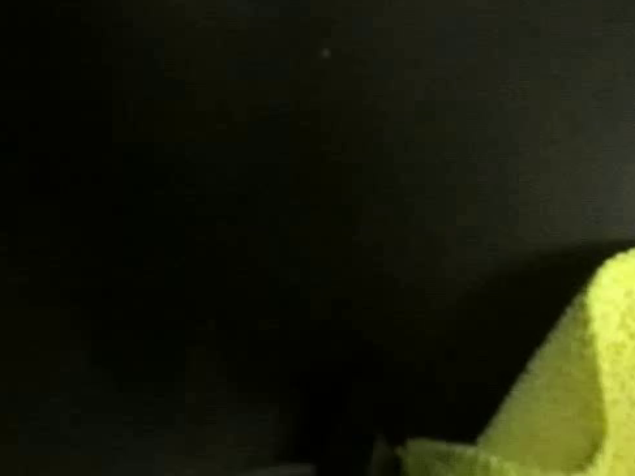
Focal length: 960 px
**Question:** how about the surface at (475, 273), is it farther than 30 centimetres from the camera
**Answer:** no

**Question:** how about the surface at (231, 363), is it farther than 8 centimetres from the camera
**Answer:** yes

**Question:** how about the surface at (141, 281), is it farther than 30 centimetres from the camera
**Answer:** no

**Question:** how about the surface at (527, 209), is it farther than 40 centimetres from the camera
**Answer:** no

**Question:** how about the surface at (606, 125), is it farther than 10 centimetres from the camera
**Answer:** yes

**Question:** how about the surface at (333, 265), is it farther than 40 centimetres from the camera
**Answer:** no

